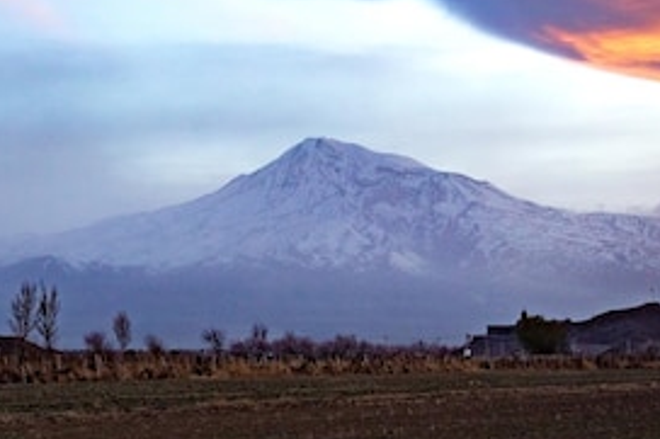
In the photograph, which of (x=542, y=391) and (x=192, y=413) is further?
(x=542, y=391)

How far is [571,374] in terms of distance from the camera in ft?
267

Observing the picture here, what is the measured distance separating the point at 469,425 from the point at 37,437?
12.6 m

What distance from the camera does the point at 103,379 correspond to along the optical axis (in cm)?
6632

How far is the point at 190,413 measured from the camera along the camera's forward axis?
133ft

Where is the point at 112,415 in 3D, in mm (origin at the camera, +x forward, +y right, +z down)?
(38926, -7303, 6639)

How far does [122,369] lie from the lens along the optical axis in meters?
72.0

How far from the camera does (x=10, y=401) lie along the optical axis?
148ft

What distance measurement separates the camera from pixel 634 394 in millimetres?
53987

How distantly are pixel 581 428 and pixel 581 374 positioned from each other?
49087 millimetres

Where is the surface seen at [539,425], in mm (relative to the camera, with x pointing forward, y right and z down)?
(34831, 6012, 5987)

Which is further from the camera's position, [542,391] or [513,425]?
[542,391]

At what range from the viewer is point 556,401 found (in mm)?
48341

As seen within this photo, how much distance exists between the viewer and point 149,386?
58.2m

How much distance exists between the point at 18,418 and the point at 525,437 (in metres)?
16.2

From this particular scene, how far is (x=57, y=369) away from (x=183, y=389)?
54.9 feet

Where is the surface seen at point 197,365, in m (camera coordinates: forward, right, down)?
(77.72, -8.84, 9.75)

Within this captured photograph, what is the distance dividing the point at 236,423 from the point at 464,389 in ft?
78.9

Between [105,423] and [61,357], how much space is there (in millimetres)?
43921

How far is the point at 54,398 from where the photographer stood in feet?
154

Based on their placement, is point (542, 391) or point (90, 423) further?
point (542, 391)
